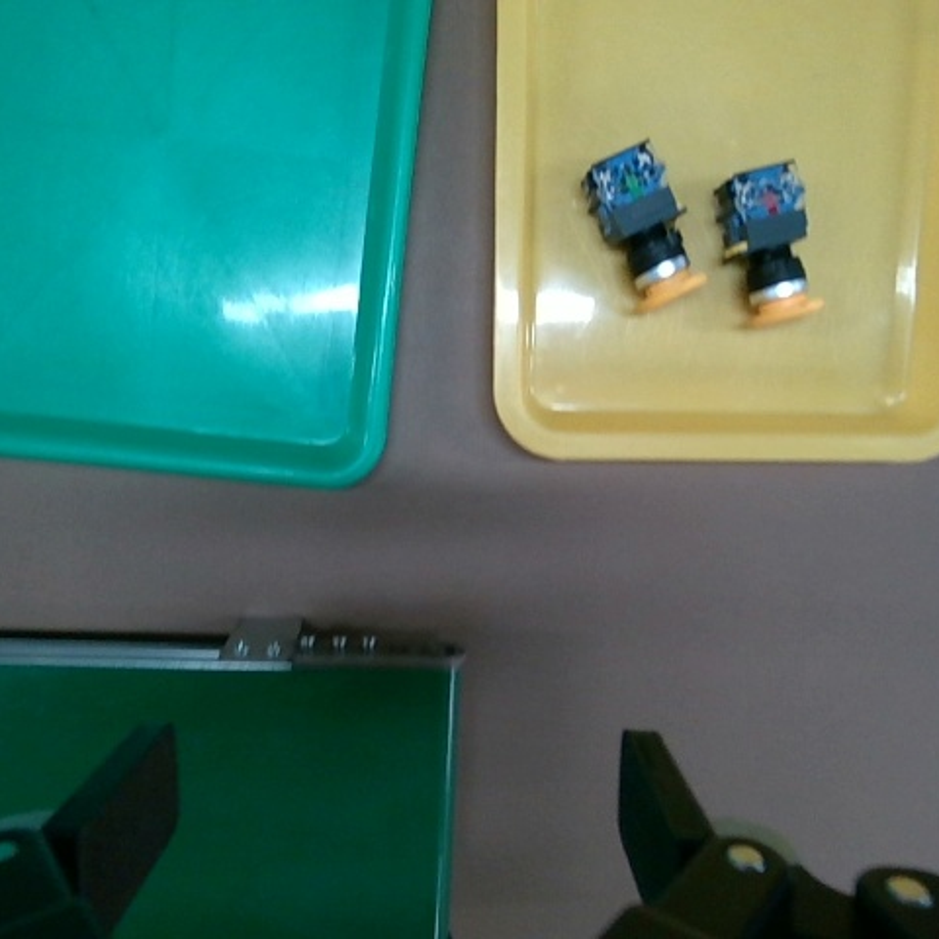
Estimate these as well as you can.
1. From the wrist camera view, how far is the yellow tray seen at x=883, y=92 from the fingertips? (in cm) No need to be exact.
Looks like 43 cm.
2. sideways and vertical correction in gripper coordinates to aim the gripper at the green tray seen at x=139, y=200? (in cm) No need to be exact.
Move the gripper 15 cm left and 17 cm up.
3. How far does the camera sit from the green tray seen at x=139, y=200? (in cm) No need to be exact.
I'd say 39 cm.
